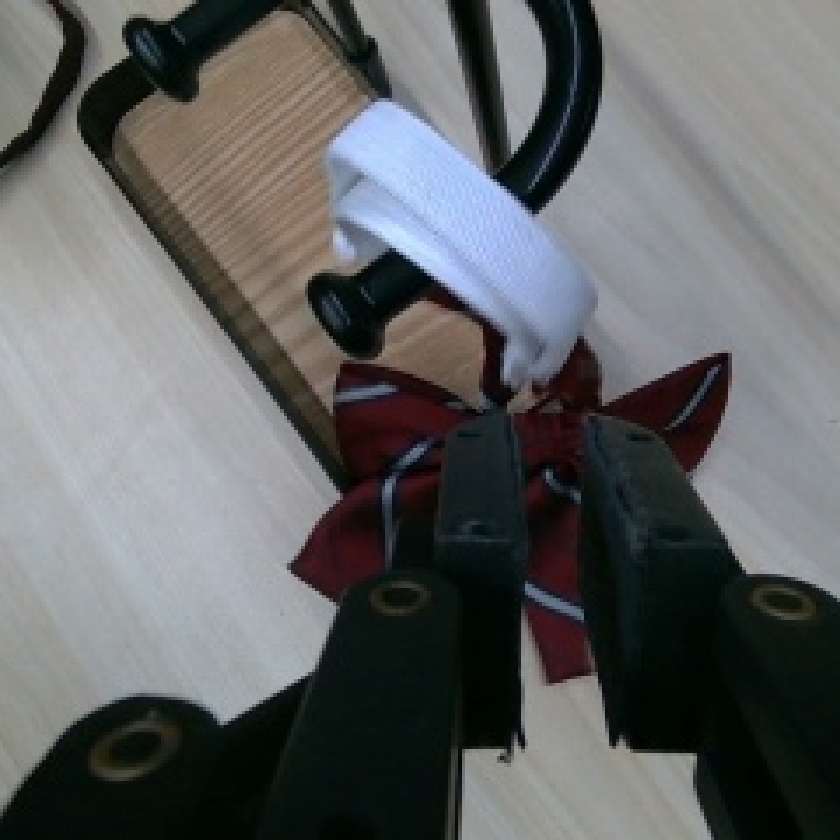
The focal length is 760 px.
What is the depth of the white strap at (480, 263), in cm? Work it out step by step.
Actual span ≈ 4.2 cm
Edges: (330, 148), (574, 336)
Span in pixels = √((574 - 330)² + (336 - 148)²) = 308 px
Depth = focal length · actual span / span in pixels = 760 · 4.2 / 308 = 10.4 cm
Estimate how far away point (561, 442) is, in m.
0.251
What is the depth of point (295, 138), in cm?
29.7
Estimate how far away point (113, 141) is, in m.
0.301
